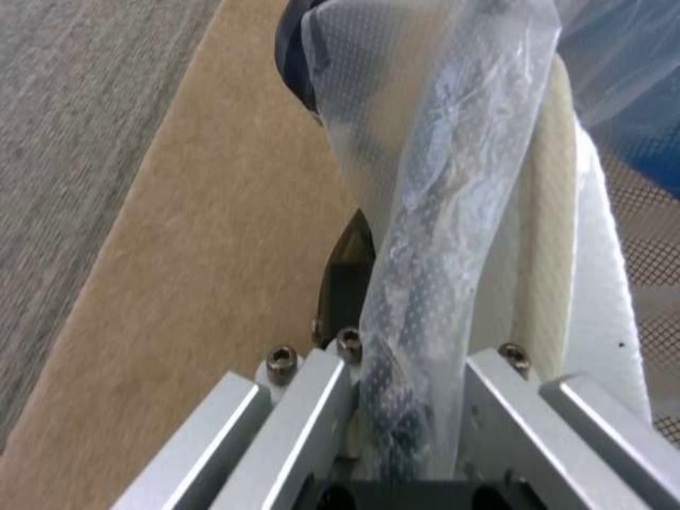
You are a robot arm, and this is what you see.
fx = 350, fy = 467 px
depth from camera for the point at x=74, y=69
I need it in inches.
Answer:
17.9 in.
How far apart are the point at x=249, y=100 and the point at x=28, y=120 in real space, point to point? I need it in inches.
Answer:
10.5 in.
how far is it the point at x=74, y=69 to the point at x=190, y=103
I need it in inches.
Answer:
5.9 in.
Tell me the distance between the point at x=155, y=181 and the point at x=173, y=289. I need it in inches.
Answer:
4.4 in.
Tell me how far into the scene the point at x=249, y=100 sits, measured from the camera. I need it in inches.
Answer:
19.8 in.
